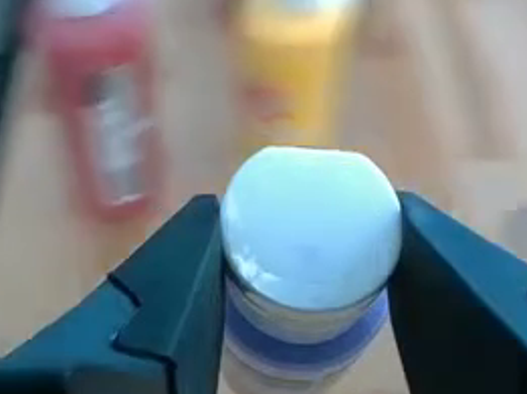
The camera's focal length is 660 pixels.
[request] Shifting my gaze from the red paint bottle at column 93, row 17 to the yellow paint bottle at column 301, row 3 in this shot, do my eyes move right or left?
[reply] right
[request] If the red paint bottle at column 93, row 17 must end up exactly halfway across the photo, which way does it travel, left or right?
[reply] right
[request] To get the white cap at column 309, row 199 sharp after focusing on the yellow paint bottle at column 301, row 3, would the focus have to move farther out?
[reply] no
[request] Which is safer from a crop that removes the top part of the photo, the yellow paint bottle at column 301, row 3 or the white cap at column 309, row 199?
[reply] the white cap
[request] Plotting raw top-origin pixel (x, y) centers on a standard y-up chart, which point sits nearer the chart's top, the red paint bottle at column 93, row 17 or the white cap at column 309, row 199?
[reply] the white cap
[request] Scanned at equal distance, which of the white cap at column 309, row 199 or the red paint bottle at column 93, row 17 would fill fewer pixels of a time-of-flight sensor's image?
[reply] the white cap
